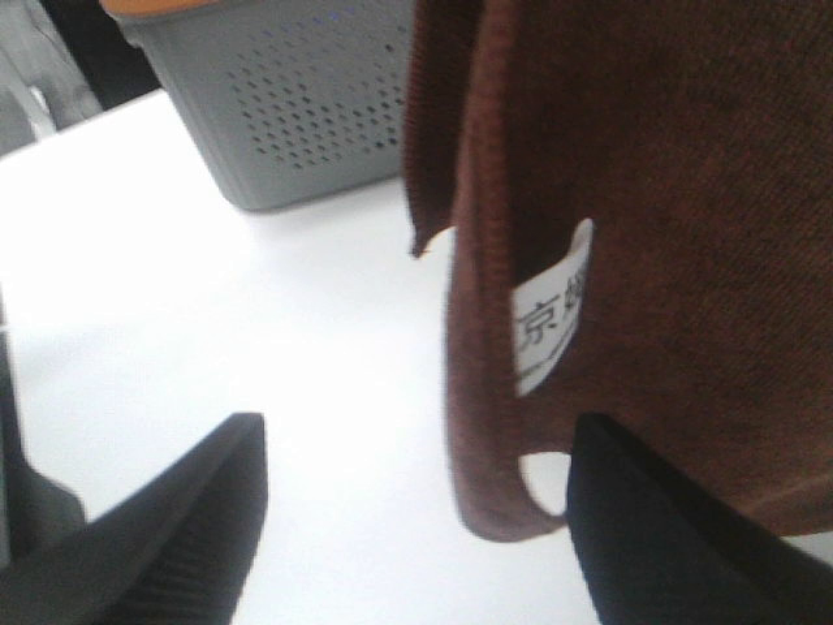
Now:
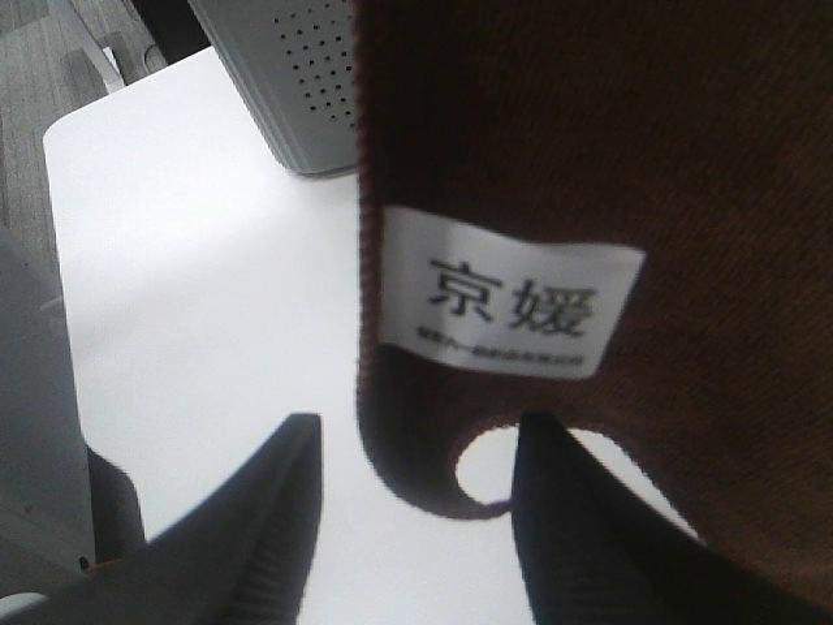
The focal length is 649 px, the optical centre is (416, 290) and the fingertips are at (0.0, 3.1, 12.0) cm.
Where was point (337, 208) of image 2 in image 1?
[285, 240]
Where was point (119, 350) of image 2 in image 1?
[63, 377]
